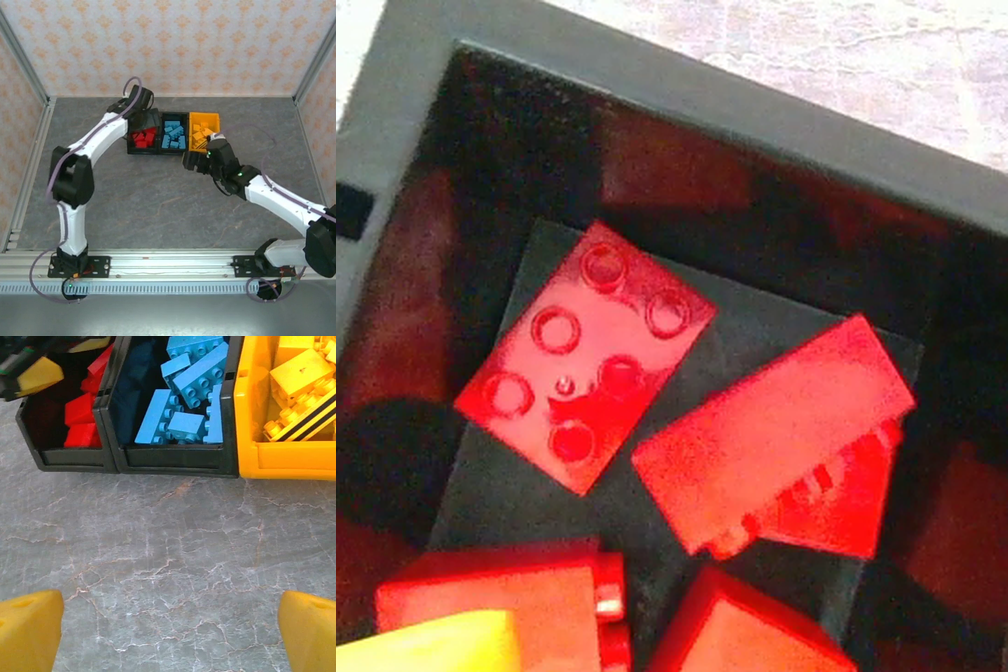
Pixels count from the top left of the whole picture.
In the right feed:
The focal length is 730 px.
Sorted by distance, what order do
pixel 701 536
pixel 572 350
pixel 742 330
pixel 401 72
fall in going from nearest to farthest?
pixel 401 72 → pixel 701 536 → pixel 572 350 → pixel 742 330

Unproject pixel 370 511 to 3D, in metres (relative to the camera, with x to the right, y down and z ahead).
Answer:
(-0.048, 0.028, 0.118)

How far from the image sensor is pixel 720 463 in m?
0.123

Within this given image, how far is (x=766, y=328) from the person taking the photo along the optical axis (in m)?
0.171

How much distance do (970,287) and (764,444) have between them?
4.6 cm

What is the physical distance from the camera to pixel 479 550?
0.511 feet

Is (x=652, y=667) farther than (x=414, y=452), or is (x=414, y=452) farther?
(x=652, y=667)

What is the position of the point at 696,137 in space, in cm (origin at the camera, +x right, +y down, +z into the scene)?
(0.4, -2.7, 10.2)

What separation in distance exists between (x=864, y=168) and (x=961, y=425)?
0.212ft

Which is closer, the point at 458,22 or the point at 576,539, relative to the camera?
the point at 458,22

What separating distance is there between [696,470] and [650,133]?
5.5cm

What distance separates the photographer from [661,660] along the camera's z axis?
0.151 m

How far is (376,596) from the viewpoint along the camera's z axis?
13.2 cm

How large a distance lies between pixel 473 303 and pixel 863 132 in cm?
8.0

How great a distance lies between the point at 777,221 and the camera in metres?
0.124

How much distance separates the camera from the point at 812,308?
172mm

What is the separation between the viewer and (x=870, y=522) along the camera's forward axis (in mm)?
150
